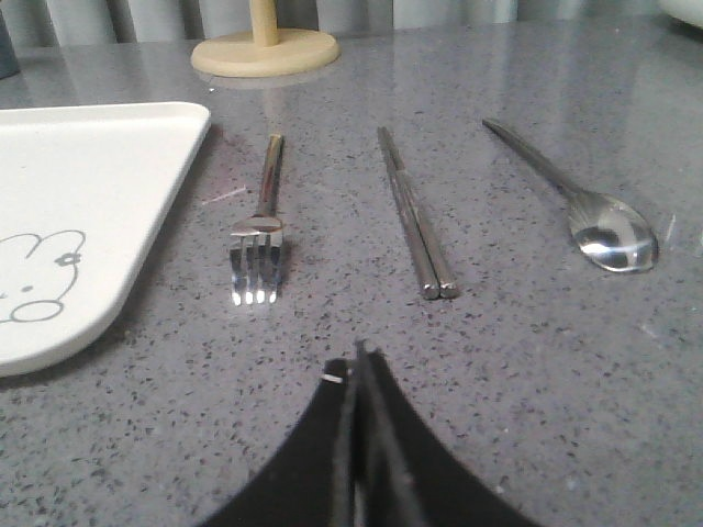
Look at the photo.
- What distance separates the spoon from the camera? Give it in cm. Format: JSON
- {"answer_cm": 27.2}
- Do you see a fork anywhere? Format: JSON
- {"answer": true}
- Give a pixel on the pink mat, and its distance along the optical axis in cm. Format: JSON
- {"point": null, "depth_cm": null}
